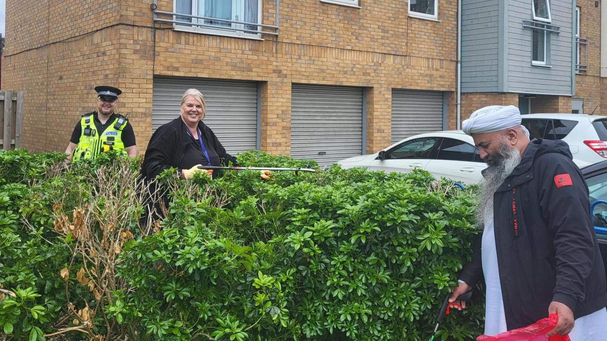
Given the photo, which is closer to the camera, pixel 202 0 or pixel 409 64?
pixel 202 0

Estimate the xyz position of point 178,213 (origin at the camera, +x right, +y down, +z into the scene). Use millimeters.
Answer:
(-770, 264, 3963)

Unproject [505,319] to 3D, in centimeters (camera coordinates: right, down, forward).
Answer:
(105, 78, 339)

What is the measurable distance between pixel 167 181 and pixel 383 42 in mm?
10945

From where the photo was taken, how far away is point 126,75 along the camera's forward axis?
1096 cm

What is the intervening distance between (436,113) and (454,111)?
51 centimetres

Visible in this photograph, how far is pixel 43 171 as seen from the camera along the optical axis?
5.79 meters

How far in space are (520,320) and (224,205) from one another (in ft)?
7.65

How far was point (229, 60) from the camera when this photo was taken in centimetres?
1231

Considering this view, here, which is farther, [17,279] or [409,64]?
[409,64]

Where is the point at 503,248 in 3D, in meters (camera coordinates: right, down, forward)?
(1.03, 0.40, 3.33)

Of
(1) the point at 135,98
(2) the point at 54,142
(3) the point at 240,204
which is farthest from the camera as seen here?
(2) the point at 54,142

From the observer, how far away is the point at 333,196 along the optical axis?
3.89 metres

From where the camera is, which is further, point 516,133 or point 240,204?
point 240,204

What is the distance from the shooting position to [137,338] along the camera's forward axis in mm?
3320

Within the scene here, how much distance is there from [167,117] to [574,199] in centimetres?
983

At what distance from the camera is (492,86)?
16.9 metres

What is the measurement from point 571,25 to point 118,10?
14056 millimetres

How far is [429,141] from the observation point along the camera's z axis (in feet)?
37.3

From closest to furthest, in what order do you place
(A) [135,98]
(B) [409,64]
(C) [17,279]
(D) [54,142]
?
(C) [17,279], (A) [135,98], (D) [54,142], (B) [409,64]

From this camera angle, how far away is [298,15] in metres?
13.4

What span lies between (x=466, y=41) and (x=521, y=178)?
1489 centimetres

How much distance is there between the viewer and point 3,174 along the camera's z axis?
5.65 meters
